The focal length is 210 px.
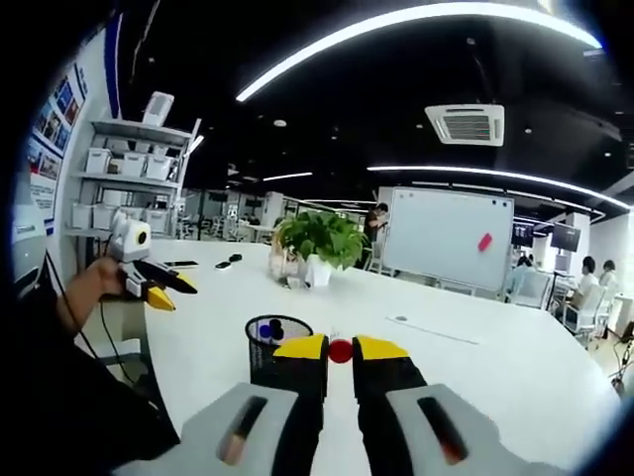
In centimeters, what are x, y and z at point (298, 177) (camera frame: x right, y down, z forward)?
(-94.6, -184.2, 564.4)

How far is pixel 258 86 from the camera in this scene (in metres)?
2.03

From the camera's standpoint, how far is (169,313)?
356 millimetres

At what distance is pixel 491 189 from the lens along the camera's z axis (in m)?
3.82

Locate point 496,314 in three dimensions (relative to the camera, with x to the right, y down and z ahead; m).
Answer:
(0.669, 0.295, 0.617)

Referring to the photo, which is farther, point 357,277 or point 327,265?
point 357,277

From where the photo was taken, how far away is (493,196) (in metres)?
1.03

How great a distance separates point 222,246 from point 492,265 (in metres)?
1.96

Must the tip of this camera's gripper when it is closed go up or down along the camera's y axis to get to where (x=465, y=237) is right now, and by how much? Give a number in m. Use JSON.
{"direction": "up", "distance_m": 0.087}

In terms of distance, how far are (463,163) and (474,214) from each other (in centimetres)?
288.3

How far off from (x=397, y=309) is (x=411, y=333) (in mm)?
184

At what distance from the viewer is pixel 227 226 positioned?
5.48 metres

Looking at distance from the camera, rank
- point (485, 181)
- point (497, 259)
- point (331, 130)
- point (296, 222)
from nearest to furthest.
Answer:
point (296, 222) < point (497, 259) < point (331, 130) < point (485, 181)

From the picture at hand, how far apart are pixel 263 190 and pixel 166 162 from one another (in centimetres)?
420.6

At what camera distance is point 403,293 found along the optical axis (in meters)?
0.90

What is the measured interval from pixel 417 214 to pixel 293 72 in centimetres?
218.6

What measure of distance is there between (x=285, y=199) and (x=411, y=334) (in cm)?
565.3

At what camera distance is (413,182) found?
4892 millimetres

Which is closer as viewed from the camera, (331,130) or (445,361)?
(445,361)

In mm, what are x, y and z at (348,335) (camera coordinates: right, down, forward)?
(37, 218, 455)

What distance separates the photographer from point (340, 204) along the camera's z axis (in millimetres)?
5400

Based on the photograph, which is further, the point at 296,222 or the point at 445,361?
the point at 296,222

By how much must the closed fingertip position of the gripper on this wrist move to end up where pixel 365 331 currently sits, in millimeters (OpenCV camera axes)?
(71, 168, 358)

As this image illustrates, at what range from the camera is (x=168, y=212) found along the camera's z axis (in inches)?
72.72

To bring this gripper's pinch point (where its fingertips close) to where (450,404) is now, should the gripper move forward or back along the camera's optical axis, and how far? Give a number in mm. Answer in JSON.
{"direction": "back", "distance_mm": 85}

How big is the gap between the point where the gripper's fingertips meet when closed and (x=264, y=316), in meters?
0.20

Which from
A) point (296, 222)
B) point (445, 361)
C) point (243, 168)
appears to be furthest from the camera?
point (243, 168)
